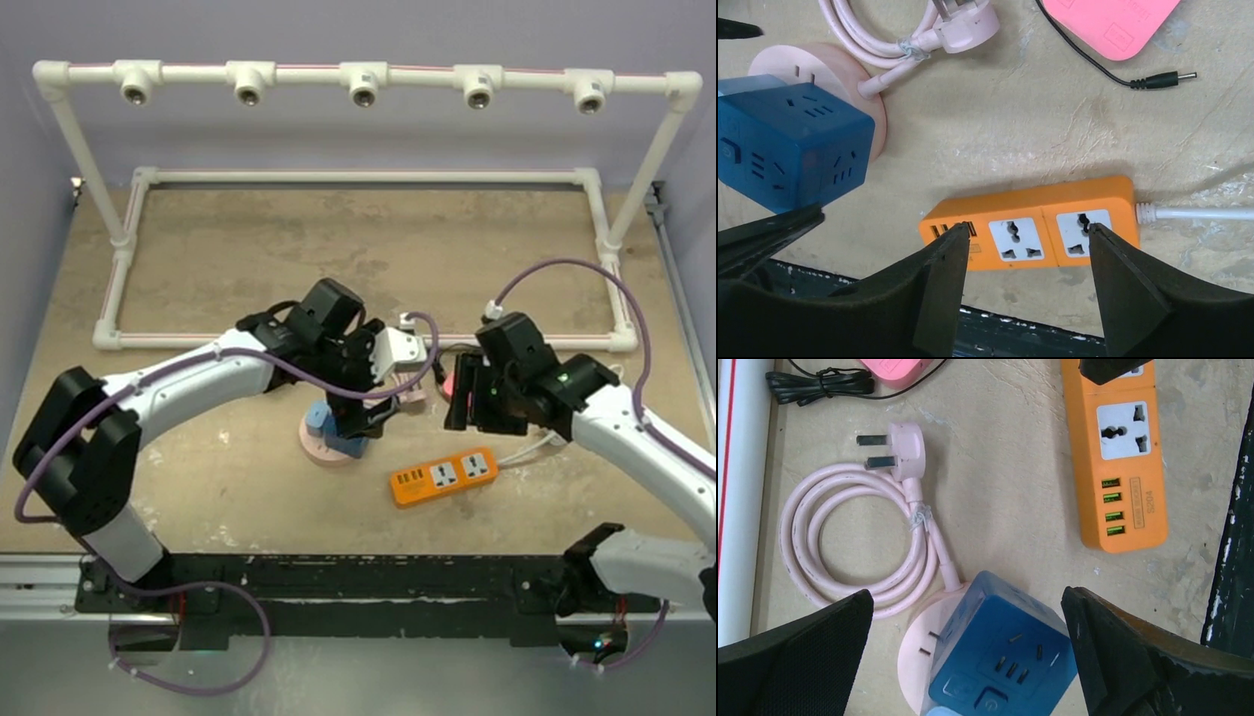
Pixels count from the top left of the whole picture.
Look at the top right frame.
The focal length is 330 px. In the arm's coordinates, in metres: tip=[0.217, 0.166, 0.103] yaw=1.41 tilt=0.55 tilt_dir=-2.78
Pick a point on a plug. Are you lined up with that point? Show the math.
Plug: at (967, 25)
Going straight down, the gripper lands at: (1070, 172)
Offset right in the image ≈ -0.052 m
Offset up in the image ≈ 0.093 m
Image right, in the arm's axes = (cos(yaw), sin(yaw)) = (cos(1.41), sin(1.41)) = (0.160, 0.987)
Image up, in the arm's axes = (-sin(yaw), cos(yaw)) = (-0.987, 0.160)
Move = offset right * image right + offset up * image up = -0.052 * (0.160, 0.987) + 0.093 * (-0.987, 0.160) = (-0.100, -0.036) m
Target = tip + move = (0.217, 0.166) + (-0.100, -0.036) = (0.117, 0.130) m
Distance to move = sqrt((-0.100)^2 + (-0.036)^2) = 0.106 m
Lined up (within 0.02 m)? 0.106 >= 0.02, so no
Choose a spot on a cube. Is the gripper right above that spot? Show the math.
Cube: at (788, 147)
Going straight down, the gripper lands at: (1070, 172)
Offset right in the image ≈ -0.136 m
Offset up in the image ≈ 0.031 m
Image right, in the arm's axes = (cos(yaw), sin(yaw)) = (cos(1.41), sin(1.41)) = (0.160, 0.987)
Image up, in the arm's axes = (-sin(yaw), cos(yaw)) = (-0.987, 0.160)
Move = offset right * image right + offset up * image up = -0.136 * (0.160, 0.987) + 0.031 * (-0.987, 0.160) = (-0.052, -0.129) m
Target = tip + move = (0.217, 0.166) + (-0.052, -0.129) = (0.165, 0.037) m
Distance to move = sqrt((-0.052)^2 + (-0.129)^2) = 0.139 m
Lined up (within 0.02 m)? 0.139 >= 0.02, so no
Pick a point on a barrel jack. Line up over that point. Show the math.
Barrel jack: at (1166, 81)
Going straight down, the gripper lands at: (1070, 172)
Offset right in the image ≈ 0.056 m
Offset up in the image ≈ 0.064 m
Image right, in the arm's axes = (cos(yaw), sin(yaw)) = (cos(1.41), sin(1.41)) = (0.160, 0.987)
Image up, in the arm's axes = (-sin(yaw), cos(yaw)) = (-0.987, 0.160)
Move = offset right * image right + offset up * image up = 0.056 * (0.160, 0.987) + 0.064 * (-0.987, 0.160) = (-0.054, 0.066) m
Target = tip + move = (0.217, 0.166) + (-0.054, 0.066) = (0.163, 0.232) m
Distance to move = sqrt((-0.054)^2 + 0.066^2) = 0.085 m
Lined up to begin with (within 0.02 m)? 0.085 >= 0.02, so no
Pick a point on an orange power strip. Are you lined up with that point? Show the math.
Orange power strip: at (1032, 219)
Going straight down, the gripper lands at: (1070, 172)
Offset right in the image ≈ -0.018 m
Offset up in the image ≈ -0.024 m
Image right, in the arm's axes = (cos(yaw), sin(yaw)) = (cos(1.41), sin(1.41)) = (0.160, 0.987)
Image up, in the arm's axes = (-sin(yaw), cos(yaw)) = (-0.987, 0.160)
Move = offset right * image right + offset up * image up = -0.018 * (0.160, 0.987) + (-0.024) * (-0.987, 0.160) = (0.021, -0.022) m
Target = tip + move = (0.217, 0.166) + (0.021, -0.022) = (0.238, 0.144) m
Distance to move = sqrt(0.021^2 + (-0.022)^2) = 0.030 m
Lined up (within 0.02 m)? 0.030 >= 0.02, so no
